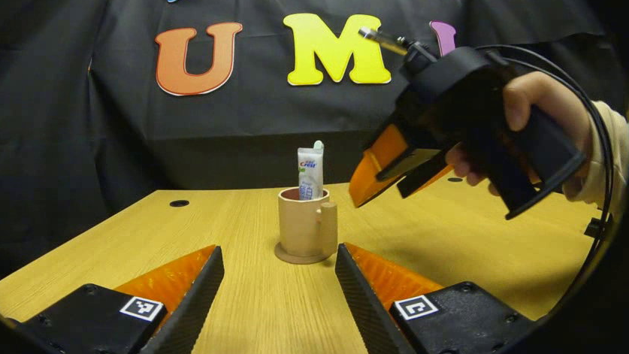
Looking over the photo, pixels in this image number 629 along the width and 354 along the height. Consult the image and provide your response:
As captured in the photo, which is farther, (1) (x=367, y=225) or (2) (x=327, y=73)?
(2) (x=327, y=73)

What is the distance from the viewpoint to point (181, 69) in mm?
561

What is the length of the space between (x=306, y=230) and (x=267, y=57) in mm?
588

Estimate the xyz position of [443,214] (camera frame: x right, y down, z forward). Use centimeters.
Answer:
(27.2, 9.5, 44.9)

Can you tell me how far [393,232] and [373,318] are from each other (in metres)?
0.332

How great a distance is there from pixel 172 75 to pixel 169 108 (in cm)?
11.8

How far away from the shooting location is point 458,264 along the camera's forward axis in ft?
0.885

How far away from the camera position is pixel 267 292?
0.243 metres

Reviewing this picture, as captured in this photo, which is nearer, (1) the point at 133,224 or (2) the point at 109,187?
(1) the point at 133,224

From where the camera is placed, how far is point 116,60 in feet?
1.525

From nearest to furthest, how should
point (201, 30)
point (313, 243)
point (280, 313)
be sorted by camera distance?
point (280, 313) < point (313, 243) < point (201, 30)

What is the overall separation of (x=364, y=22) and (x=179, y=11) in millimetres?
638

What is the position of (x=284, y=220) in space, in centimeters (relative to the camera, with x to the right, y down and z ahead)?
(-4.0, 6.8, 32.1)

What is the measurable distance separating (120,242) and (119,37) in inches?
28.24

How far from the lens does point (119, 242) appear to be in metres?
0.294

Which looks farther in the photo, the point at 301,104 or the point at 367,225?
the point at 301,104

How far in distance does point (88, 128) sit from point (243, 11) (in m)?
0.649

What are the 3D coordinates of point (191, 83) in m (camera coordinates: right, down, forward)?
(-0.352, -0.304, 0.577)

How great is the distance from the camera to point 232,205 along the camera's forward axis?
53.4cm

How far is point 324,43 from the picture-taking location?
647 millimetres

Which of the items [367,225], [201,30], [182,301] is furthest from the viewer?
[201,30]

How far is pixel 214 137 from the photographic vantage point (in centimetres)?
62.2

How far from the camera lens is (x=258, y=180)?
2.266 ft
